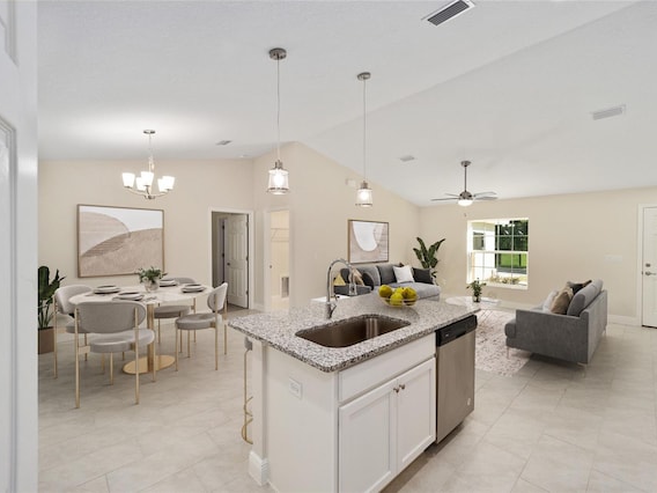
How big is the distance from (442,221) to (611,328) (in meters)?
3.66

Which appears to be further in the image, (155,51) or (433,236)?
(433,236)

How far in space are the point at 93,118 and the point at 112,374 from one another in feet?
7.73

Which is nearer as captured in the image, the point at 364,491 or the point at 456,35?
the point at 364,491

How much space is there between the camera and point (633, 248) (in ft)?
17.6

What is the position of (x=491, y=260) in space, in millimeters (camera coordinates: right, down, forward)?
(3452, 304, 7245)

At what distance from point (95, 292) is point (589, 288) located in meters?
5.42

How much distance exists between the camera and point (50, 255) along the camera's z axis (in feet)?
15.3

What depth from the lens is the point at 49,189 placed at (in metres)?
4.61

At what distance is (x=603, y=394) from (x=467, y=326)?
70.1 inches

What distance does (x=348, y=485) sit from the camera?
1623 mm

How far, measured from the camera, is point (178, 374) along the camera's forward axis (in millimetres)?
3614

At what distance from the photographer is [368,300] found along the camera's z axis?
2876 mm

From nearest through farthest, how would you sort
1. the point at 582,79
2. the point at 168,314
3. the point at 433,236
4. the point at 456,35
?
the point at 456,35 < the point at 582,79 < the point at 168,314 < the point at 433,236

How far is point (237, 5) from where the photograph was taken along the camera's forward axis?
189 cm

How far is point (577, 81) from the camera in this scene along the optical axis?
10.6 feet

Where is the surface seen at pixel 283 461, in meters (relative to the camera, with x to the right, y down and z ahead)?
(-0.23, 1.14, 1.87)

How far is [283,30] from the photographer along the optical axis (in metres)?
2.21

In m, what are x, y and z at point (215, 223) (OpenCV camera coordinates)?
(-2.45, -0.49, 7.76)

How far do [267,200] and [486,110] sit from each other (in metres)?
3.85

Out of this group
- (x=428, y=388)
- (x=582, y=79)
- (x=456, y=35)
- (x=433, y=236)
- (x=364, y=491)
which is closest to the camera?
(x=364, y=491)

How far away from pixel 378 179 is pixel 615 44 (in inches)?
177

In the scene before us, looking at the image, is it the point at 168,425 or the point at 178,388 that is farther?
the point at 178,388
